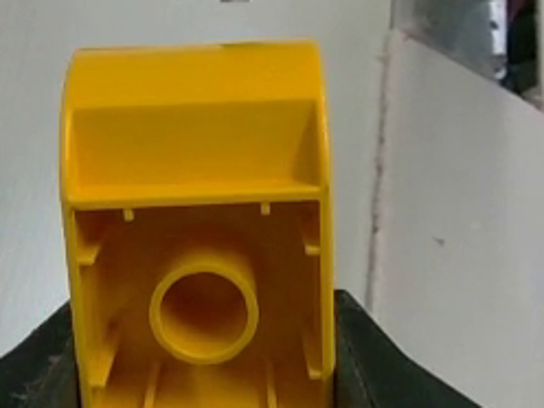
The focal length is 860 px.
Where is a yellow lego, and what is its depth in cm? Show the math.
Position in the image: (194, 148)
Opposite edges: (69, 272), (330, 261)
Span in the image = √((330 - 69)² + (272 - 261)²) = 261 px
Physical span ≈ 3.2 cm
Depth = focal length × physical span / span in the image = 860 × 3.2 / 261 = 10.5 cm
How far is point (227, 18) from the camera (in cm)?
43.8
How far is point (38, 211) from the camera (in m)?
0.35
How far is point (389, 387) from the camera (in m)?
0.10
